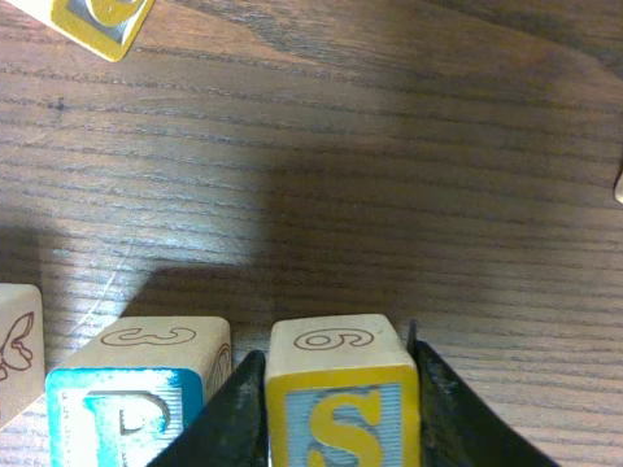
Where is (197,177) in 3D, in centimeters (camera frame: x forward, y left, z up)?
(10.5, 2.8, 1.4)

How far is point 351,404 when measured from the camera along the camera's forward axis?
0.262ft

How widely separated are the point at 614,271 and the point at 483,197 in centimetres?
4.2

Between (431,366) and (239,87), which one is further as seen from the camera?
(239,87)

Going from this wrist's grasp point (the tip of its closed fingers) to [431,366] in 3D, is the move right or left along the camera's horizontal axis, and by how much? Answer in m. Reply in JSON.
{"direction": "right", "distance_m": 0.019}

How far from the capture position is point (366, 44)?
0.331ft

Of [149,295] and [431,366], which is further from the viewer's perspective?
[149,295]

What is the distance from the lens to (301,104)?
10.3 cm

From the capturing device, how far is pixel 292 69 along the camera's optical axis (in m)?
0.10

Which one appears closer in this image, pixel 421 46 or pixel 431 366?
pixel 431 366

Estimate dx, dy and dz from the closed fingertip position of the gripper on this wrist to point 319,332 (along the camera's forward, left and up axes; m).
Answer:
(0.004, 0.002, 0.011)

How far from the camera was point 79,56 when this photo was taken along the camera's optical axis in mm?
102

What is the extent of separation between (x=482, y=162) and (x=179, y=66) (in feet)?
0.26

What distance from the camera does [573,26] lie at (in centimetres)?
10.0

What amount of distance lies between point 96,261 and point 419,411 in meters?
0.09

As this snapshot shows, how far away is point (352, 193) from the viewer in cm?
10.6

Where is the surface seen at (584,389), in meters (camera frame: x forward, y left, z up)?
(0.113, -0.076, -0.043)

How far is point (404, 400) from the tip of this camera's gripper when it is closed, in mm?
20

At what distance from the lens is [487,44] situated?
0.10 metres

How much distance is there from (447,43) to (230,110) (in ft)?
0.18

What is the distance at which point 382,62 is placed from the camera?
10.2 centimetres

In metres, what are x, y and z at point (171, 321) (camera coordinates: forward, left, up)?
(0.106, 0.035, -0.022)

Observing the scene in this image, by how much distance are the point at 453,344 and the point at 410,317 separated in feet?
0.05

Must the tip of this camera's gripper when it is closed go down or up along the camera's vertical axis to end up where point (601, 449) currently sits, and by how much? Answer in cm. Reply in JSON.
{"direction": "down", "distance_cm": 2.7}

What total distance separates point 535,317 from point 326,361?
6.3cm
